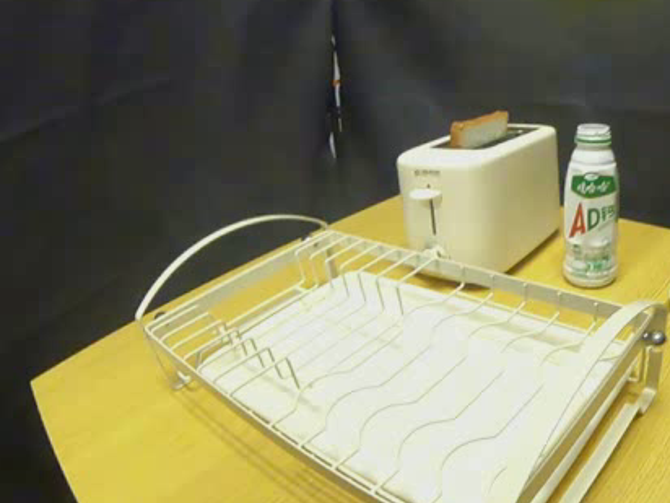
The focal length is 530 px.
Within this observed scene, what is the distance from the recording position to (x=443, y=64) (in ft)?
3.092

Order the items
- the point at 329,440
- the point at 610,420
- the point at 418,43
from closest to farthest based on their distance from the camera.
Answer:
the point at 610,420 < the point at 329,440 < the point at 418,43

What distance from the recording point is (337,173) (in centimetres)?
120.0

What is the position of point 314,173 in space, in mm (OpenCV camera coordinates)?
(-53, -192, 1168)

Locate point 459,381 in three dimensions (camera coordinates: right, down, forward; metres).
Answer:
(0.098, 0.121, 0.412)

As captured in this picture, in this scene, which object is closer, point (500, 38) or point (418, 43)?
point (500, 38)

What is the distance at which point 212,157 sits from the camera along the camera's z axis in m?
1.027

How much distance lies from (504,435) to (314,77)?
963 millimetres

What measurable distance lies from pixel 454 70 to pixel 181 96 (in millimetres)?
515

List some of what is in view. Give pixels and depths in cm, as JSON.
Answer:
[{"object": "bottle", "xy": [591, 204], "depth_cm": 48.5}, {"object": "rack", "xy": [405, 375], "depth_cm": 43.8}, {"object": "white toaster", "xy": [478, 192], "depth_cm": 52.0}]

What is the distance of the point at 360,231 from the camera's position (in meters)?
0.810

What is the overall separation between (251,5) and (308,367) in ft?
2.764

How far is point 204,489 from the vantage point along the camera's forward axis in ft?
1.232

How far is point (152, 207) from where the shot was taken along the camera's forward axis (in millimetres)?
982

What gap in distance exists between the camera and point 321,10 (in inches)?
41.42

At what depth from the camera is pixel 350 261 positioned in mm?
675

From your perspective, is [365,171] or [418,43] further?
[365,171]

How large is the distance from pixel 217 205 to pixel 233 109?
212mm
